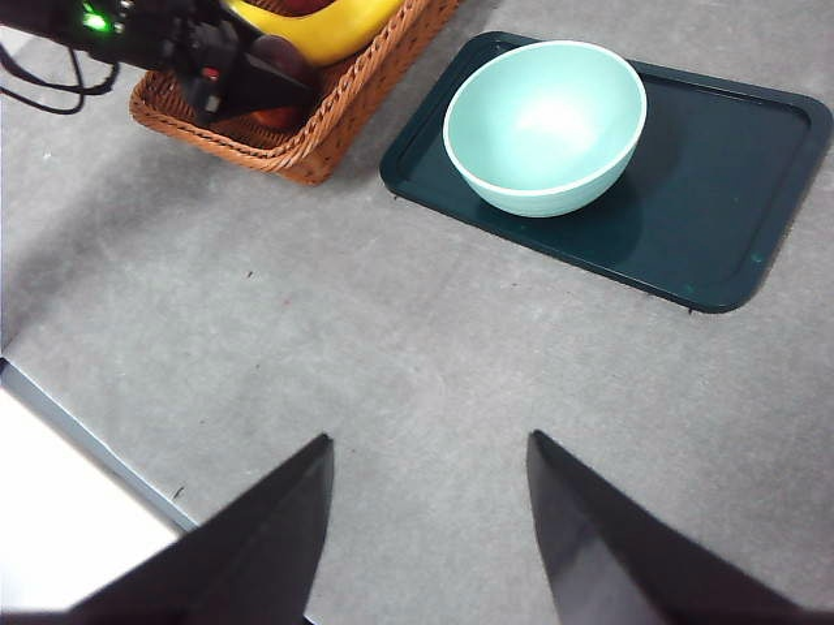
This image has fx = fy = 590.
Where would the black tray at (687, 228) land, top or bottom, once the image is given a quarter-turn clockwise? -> Bottom
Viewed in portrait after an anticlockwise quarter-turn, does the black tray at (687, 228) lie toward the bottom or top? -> Top
